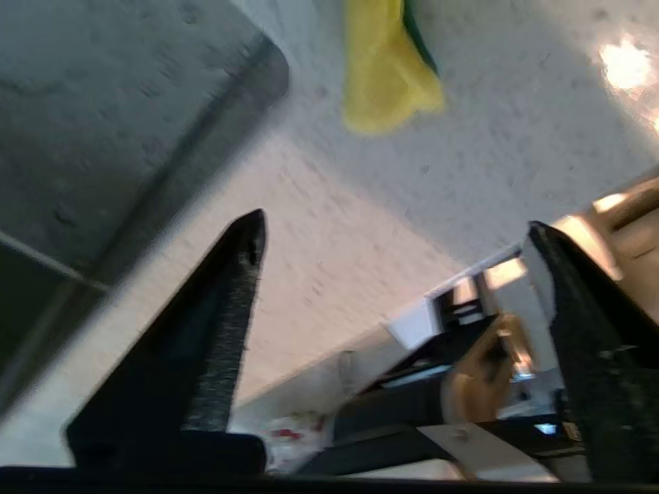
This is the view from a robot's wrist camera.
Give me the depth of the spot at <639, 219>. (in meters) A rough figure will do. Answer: Estimated at 1.24 meters.
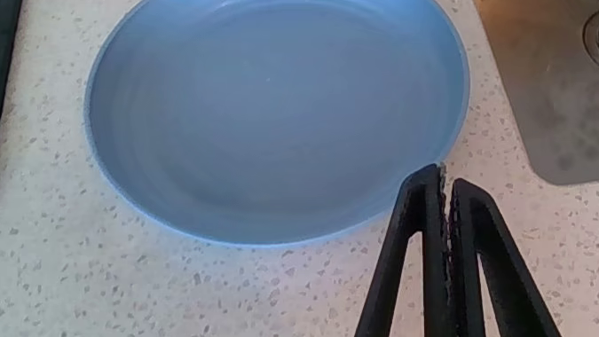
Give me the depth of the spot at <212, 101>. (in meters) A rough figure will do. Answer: Estimated at 0.33 meters.
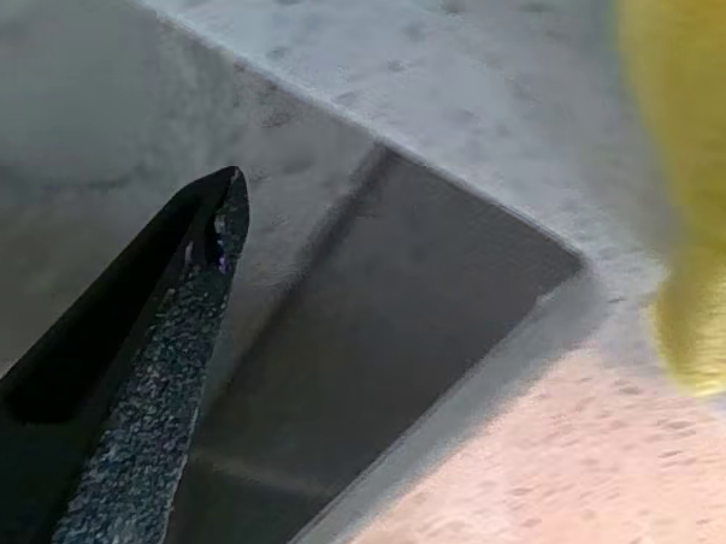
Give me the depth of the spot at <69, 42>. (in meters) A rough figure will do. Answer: Estimated at 0.37 meters.
